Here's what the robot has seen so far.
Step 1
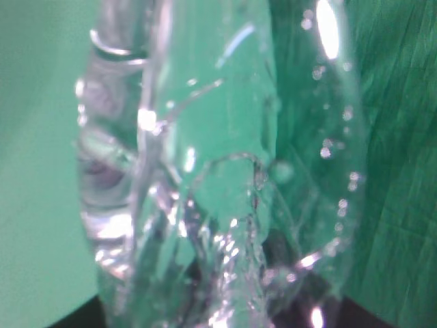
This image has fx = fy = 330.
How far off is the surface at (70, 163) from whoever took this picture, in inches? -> 9.0 inches
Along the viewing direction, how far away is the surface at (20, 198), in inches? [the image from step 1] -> 7.8 inches
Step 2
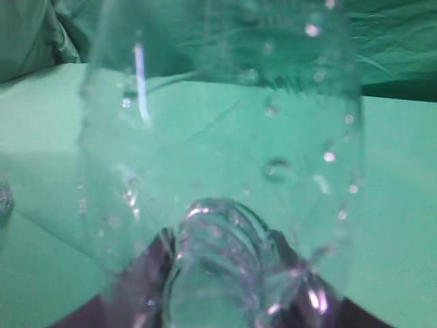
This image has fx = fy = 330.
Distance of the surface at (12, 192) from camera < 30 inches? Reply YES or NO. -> YES
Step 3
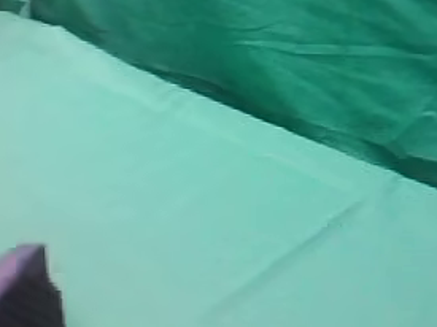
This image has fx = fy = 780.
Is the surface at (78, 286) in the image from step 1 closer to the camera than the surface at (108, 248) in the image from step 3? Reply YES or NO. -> YES
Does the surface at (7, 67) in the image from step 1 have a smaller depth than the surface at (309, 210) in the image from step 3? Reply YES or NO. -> YES
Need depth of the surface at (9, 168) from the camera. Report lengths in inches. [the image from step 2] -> 16.4 inches
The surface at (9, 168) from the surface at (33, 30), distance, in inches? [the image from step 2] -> 18.2 inches
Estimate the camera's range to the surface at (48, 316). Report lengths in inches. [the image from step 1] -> 9.4 inches
